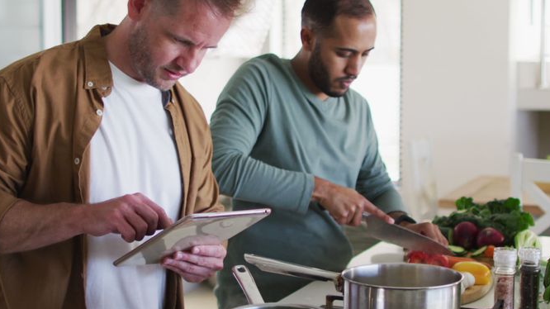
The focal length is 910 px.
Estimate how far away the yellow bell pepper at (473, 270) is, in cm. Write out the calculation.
Endpoints: (458, 261), (488, 284)
Physical size ≈ 7.8 cm
Apparent size = √((488 − 458)² + (284 − 261)²) = 38 px
Depth = focal length × physical size ÷ apparent size = 910 × 7.8 ÷ 38 = 186.8 cm
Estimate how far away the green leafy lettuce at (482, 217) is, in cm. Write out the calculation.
Endpoints: (432, 221), (534, 223)
Physical size ≈ 25.8 cm
Apparent size = √((534 − 432)² + (223 − 221)²) = 102 px
Depth = focal length × physical size ÷ apparent size = 910 × 25.8 ÷ 102 = 230.2 cm
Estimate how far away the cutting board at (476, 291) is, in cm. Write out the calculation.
Endpoints: (461, 300), (492, 282)
Physical size ≈ 7.3 cm
Apparent size = √((492 − 461)² + (300 − 282)²) = 36 px
Depth = focal length × physical size ÷ apparent size = 910 × 7.3 ÷ 36 = 184.5 cm
